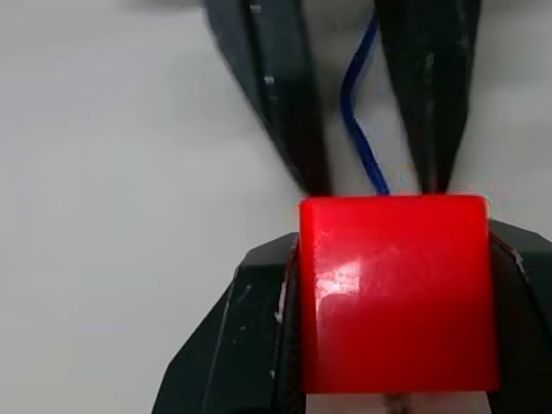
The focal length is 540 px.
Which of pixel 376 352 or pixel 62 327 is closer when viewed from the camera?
pixel 376 352

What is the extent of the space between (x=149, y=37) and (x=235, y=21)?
51 mm

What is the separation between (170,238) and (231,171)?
0.02 metres

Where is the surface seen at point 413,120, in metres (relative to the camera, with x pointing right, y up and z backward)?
(0.025, 0.016, -0.098)

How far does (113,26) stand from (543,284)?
11.9cm

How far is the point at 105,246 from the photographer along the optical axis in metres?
0.12

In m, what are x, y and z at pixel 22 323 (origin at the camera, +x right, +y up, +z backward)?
(-0.051, -0.024, -0.115)

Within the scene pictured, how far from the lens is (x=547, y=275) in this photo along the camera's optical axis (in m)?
0.07

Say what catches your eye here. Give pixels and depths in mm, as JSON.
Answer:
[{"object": "red block", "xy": [395, 290], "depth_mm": 79}]

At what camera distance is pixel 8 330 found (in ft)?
0.38

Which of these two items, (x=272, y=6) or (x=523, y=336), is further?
(x=272, y=6)

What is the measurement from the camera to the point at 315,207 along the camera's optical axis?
0.09 meters

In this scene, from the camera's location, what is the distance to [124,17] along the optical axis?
0.463 ft

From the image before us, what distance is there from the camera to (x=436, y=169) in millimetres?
95

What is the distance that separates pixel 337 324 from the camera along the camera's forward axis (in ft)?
0.26

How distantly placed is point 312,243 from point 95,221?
0.06 m

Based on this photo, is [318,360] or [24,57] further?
[24,57]

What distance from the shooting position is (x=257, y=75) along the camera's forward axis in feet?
0.30
